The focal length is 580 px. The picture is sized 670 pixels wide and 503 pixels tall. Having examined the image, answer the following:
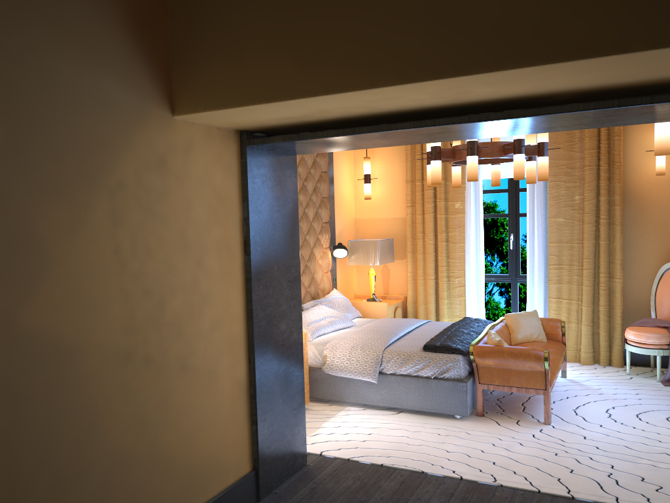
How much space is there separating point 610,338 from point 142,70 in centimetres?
561

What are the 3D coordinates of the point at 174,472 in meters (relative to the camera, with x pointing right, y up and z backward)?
(-0.79, -1.03, -2.87)

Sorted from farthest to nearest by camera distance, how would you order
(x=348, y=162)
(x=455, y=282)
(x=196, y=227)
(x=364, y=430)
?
1. (x=348, y=162)
2. (x=455, y=282)
3. (x=364, y=430)
4. (x=196, y=227)

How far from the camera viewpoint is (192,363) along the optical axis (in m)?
2.99

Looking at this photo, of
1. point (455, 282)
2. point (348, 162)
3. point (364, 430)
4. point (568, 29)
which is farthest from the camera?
point (348, 162)

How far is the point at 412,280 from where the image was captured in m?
7.24

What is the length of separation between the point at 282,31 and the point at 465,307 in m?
5.06

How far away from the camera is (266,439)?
11.6ft

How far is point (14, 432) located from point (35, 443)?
0.34ft

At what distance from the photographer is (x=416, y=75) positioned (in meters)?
2.30

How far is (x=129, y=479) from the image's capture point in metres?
2.60

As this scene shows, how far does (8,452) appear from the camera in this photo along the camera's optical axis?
2091mm

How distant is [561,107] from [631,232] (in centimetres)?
432

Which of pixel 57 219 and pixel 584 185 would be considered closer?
pixel 57 219

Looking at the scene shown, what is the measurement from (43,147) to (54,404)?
99cm

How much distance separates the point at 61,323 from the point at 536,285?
548 centimetres

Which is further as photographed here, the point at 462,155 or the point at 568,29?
the point at 462,155

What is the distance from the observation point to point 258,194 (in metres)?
3.45

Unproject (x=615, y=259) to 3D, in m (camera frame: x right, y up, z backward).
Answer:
(3.00, 0.04, -6.21)

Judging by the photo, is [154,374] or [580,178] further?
[580,178]

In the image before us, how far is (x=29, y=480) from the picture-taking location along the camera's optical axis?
2.16 meters

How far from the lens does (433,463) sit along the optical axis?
393 cm

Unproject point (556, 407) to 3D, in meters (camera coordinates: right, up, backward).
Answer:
(1.91, -1.24, -4.99)
